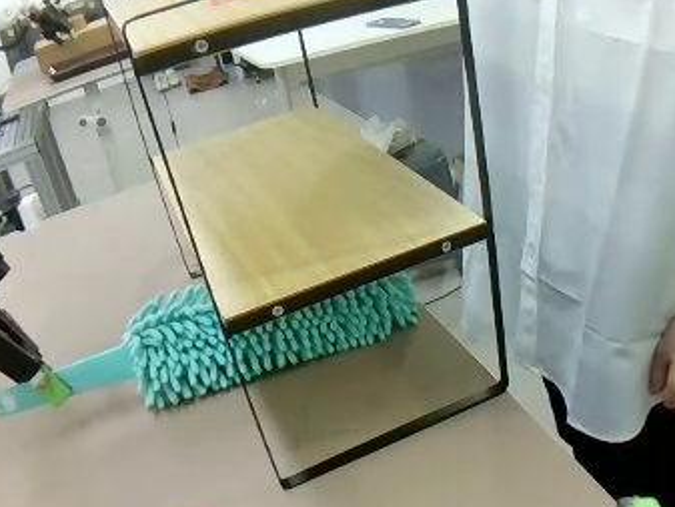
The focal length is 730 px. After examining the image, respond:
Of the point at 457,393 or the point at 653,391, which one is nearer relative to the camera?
the point at 457,393

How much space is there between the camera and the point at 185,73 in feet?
20.328

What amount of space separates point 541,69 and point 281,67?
131.9 cm

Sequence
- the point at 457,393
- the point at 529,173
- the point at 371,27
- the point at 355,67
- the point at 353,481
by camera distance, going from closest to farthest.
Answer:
the point at 353,481 < the point at 457,393 < the point at 529,173 < the point at 355,67 < the point at 371,27

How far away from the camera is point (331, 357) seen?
68.7cm

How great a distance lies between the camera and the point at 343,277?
1.609 feet

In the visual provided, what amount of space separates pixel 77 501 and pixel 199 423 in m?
0.133

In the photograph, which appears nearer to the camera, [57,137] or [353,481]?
[353,481]

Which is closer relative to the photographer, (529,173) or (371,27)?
(529,173)

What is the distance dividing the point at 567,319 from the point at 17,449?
593 mm

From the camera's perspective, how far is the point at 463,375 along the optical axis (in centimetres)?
62.2

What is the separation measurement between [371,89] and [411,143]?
1.733 meters

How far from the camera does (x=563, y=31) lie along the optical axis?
0.644m

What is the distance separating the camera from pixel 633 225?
644 mm

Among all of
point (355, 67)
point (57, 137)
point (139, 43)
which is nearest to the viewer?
point (139, 43)

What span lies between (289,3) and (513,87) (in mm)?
402

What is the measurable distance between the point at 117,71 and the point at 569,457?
2.119 metres

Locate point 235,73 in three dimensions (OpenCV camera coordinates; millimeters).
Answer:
(-865, -1516, 5912)

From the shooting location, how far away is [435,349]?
2.171ft

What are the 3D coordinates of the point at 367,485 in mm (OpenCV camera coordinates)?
(22, 177, 530)

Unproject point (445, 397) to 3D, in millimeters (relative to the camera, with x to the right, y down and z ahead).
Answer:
(91, 122, 599)

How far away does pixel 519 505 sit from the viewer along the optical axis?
479mm

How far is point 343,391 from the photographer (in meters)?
0.634
